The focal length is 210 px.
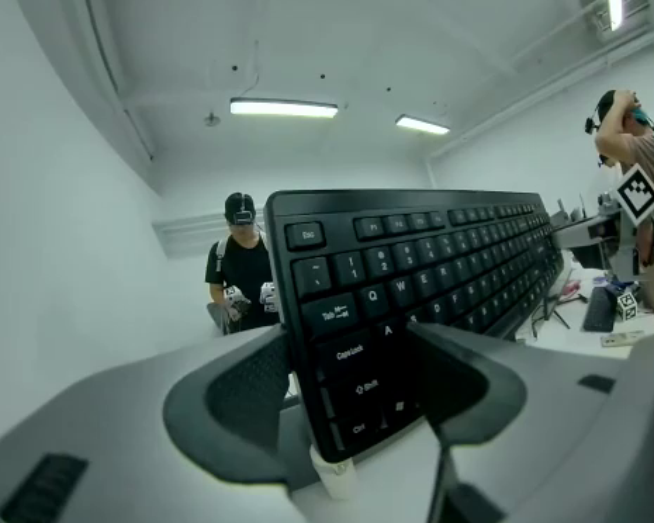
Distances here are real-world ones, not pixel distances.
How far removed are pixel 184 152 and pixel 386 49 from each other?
3.213 meters

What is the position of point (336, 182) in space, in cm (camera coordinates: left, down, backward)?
(-16.5, -137.6, -348.5)

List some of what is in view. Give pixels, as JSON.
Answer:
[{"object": "keyboard", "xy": [422, 274]}]

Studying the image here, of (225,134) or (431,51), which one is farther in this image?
(225,134)

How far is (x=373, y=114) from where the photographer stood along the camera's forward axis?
114.02 inches

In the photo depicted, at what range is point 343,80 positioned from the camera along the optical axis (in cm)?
219.6

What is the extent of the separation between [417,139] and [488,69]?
1.958 meters

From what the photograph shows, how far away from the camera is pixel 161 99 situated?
1.944 m

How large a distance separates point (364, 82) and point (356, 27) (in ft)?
2.800

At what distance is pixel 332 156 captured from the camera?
3.445 m

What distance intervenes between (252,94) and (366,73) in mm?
1605

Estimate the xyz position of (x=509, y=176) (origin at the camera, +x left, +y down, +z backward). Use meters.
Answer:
(-3.210, -1.363, -2.752)

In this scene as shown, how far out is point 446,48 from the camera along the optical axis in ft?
5.119

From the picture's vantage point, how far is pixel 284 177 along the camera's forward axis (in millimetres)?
3196

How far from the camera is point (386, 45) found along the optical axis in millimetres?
1635

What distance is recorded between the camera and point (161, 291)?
7.084 feet

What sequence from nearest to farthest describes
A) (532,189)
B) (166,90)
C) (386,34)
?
(386,34) < (166,90) < (532,189)

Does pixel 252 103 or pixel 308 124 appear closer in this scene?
pixel 252 103
